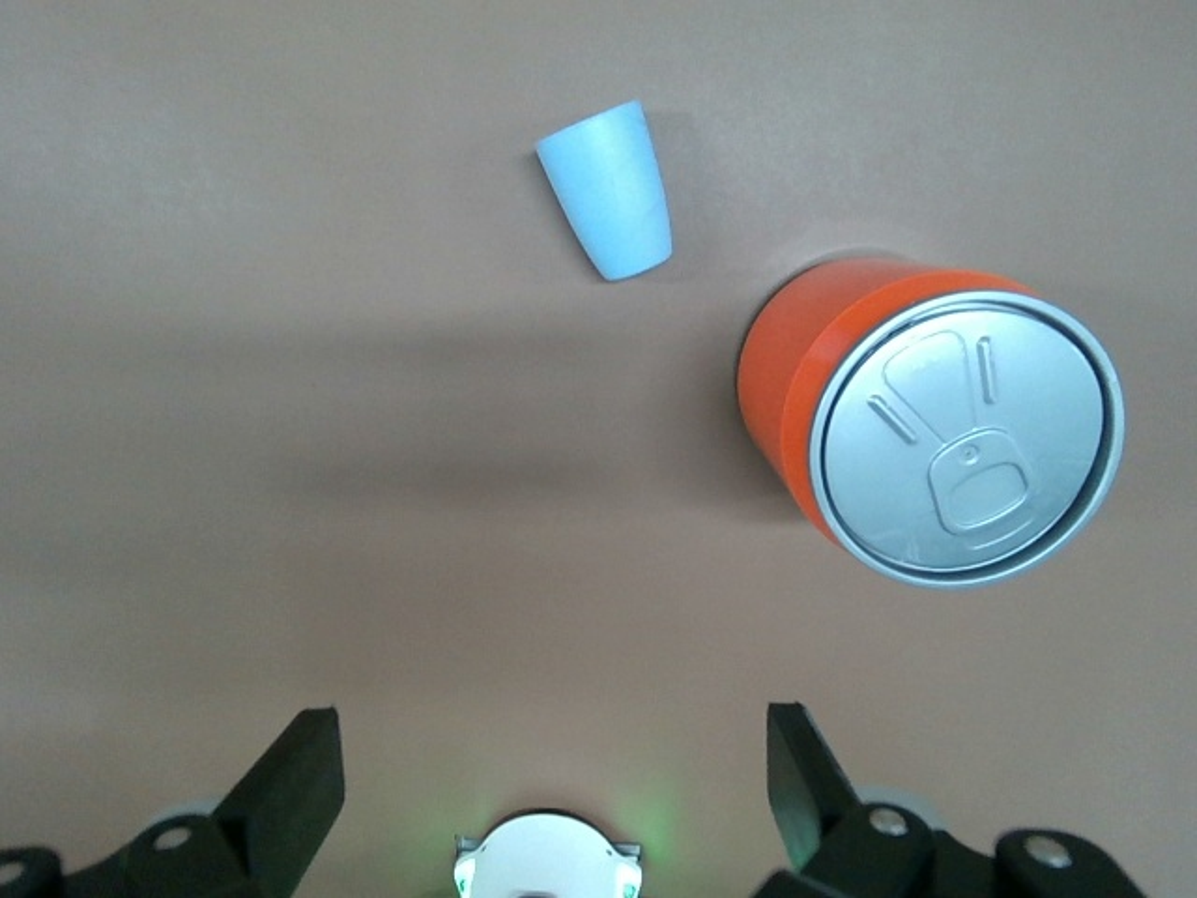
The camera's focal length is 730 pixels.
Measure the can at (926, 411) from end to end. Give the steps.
Real span ≈ 24.5 cm
Edge pixels: (767, 305), (1087, 519)
Span in pixels = √((1087 - 767)² + (519 - 305)²) = 385 px
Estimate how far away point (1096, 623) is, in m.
0.63
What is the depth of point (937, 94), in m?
0.52
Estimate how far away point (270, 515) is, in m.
0.63
